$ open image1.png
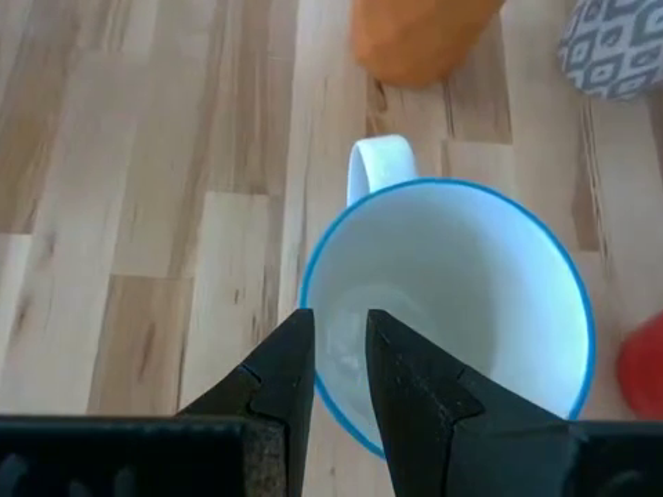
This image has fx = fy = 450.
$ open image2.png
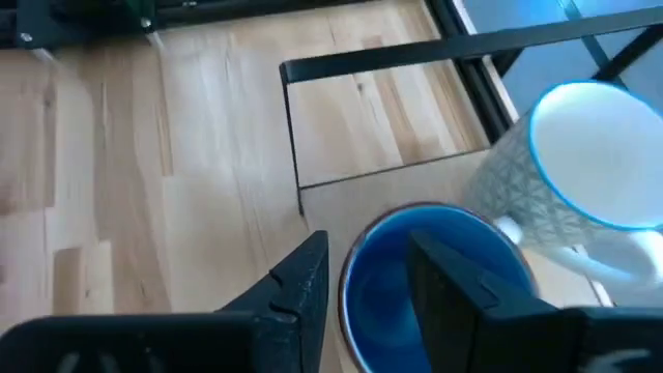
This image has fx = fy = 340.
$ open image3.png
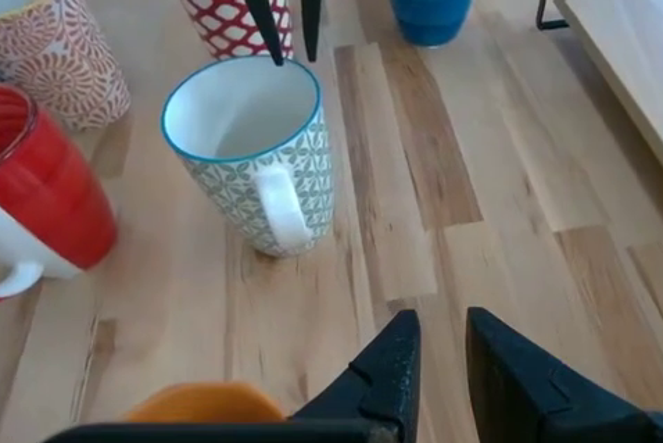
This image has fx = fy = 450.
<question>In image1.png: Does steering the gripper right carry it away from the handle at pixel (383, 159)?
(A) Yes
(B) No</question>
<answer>B</answer>
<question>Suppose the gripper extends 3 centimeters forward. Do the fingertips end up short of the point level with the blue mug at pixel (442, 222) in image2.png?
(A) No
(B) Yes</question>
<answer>B</answer>
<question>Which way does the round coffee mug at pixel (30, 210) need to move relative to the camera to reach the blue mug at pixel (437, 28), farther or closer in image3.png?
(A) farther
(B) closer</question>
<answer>A</answer>
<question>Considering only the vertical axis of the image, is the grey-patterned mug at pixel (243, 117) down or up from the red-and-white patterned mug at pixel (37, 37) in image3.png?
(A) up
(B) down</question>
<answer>B</answer>
